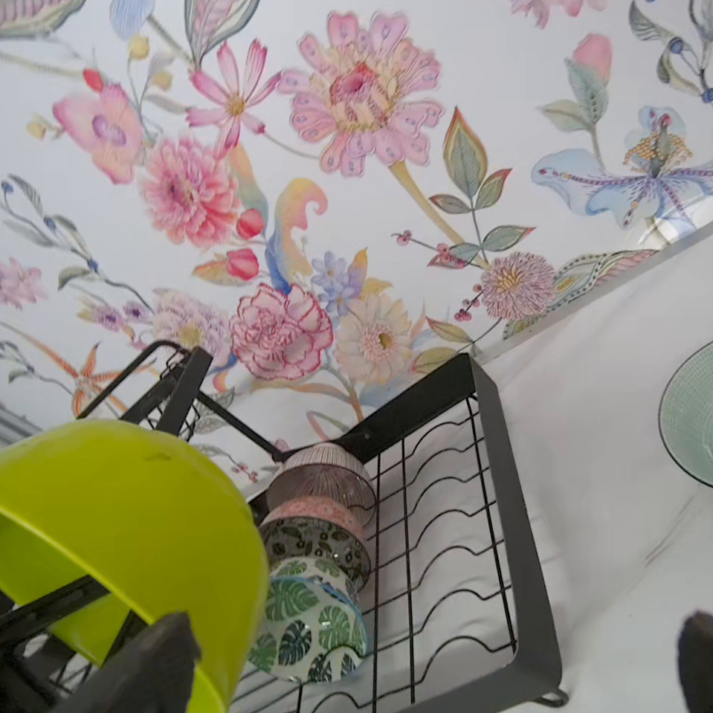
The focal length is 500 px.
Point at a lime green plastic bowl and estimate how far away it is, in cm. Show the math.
Pixel: (102, 499)
Edges: (5, 449), (252, 639)
Apparent size = sqrt((252 - 5)^2 + (639 - 449)^2) = 312 px
Actual size: about 9.2 cm
Distance from the camera = focal length * actual size / apparent size = 500 * 9.2 / 312 = 14.7 cm
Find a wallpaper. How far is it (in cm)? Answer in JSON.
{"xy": [311, 155], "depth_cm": 51.3}
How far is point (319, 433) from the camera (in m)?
0.765
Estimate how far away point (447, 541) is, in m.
0.437
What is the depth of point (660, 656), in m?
0.304
